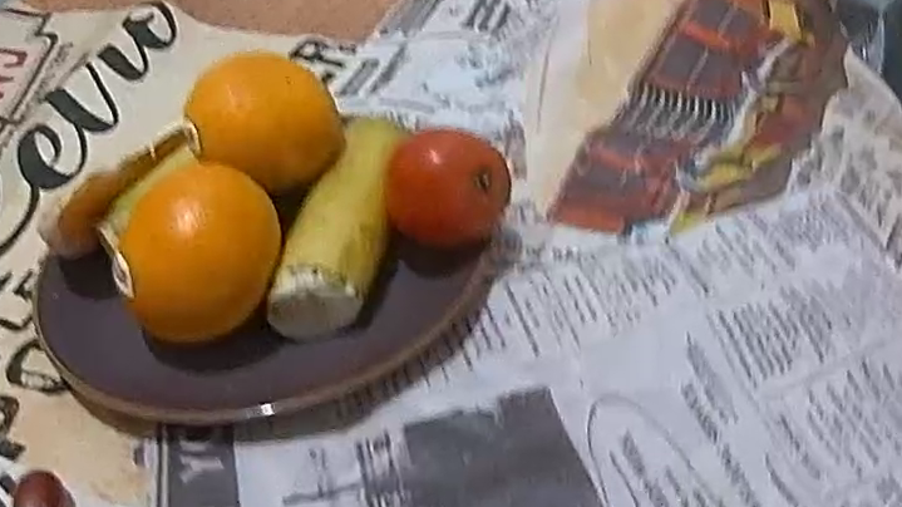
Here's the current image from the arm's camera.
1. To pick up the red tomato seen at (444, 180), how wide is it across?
Roughly 1.8 inches.
